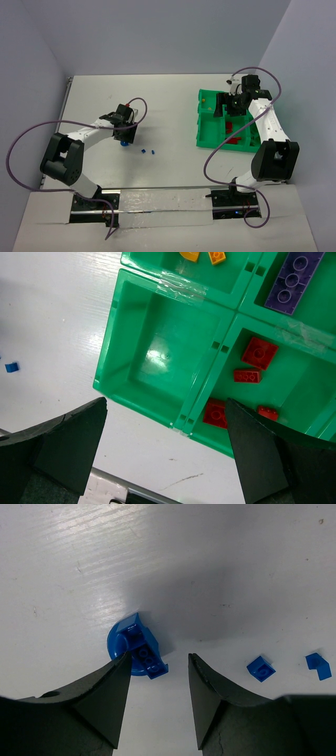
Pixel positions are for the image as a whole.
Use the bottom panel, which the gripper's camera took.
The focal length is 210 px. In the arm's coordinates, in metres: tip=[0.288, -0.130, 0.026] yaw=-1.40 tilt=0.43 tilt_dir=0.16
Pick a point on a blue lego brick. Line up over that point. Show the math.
Blue lego brick: at (142, 652)
Where the gripper would land: (159, 652)
Gap right in the picture ≈ -0.012 m
Gap up in the picture ≈ 0.000 m
Picture right, in the arm's axes = (cos(yaw), sin(yaw)) = (cos(-1.40), sin(-1.40)) = (0.170, -0.985)
Picture up, in the arm's axes = (-sin(yaw), cos(yaw)) = (0.985, 0.170)
Move = gap right × picture right + gap up × picture up = -0.012 × (0.170, -0.985) + 0.000 × (0.985, 0.170) = (-0.002, 0.012) m
Target = tip + move = (0.288, -0.130) + (-0.002, 0.012) = (0.286, -0.118) m
Length of the move = √((-0.002)² + 0.012²) = 0.012 m
Lined up to begin with (within 0.02 m)? 0.012 < 0.02, so yes
